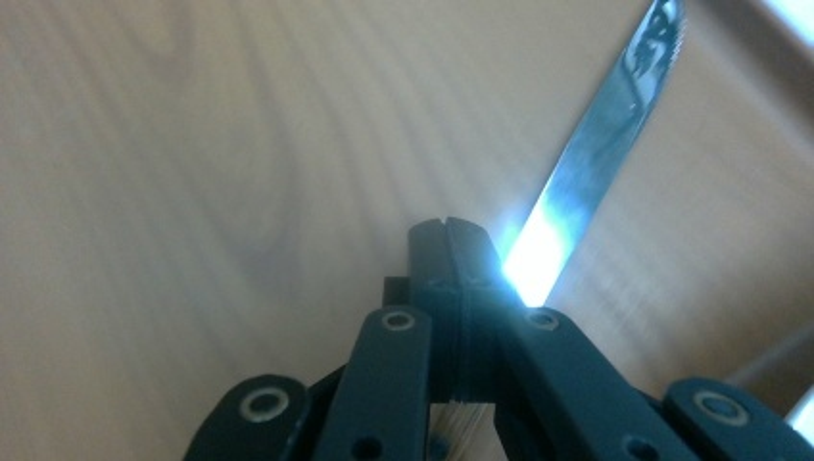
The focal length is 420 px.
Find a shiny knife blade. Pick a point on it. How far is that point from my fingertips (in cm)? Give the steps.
Where the fingertips would meet: pixel (439, 254), depth ≈ 11.2 cm
Shiny knife blade: pixel (601, 135), depth ≈ 11.6 cm
Ahead = object depth - fingertip depth = 11.6 - 11.2 = 0.4 cm
Right of the fingertips ≈ 4.6 cm
Down from the fingertips ≈ -3.3 cm
Total distance = sqrt(ahead^2 + right^2 + down^2) = sqrt(0.4^2 + 4.6^2 + (-3.3)^2) = 5.7 cm
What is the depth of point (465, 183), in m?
0.117
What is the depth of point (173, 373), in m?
0.115
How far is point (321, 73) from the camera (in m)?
0.126
